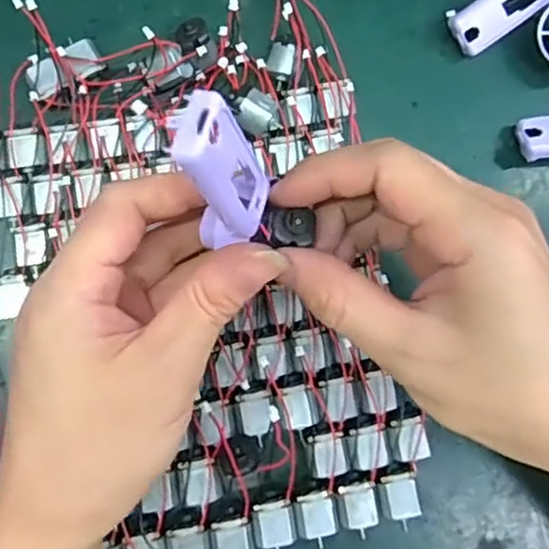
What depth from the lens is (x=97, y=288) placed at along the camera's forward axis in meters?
0.21

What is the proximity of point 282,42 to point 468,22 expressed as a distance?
0.330 feet

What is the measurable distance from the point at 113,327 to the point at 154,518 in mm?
131

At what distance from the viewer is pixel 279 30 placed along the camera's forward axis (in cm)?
31.8

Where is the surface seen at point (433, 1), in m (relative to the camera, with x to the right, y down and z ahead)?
(0.089, -0.153, 0.344)

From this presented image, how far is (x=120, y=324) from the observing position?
0.22 meters

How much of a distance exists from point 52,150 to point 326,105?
0.14m

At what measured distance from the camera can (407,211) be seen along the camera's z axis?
0.21m

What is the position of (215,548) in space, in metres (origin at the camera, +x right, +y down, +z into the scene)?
(-0.028, 0.120, 0.317)

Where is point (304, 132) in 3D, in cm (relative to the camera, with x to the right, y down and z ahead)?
(1.5, -7.3, 32.0)

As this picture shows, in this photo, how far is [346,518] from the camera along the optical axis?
32.3 cm

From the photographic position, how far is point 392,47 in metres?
0.34

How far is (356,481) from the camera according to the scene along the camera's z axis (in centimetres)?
32.2

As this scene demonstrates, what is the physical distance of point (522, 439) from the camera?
8.76 inches

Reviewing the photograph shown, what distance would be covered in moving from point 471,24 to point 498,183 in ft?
0.28

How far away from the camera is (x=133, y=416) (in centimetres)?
21.8
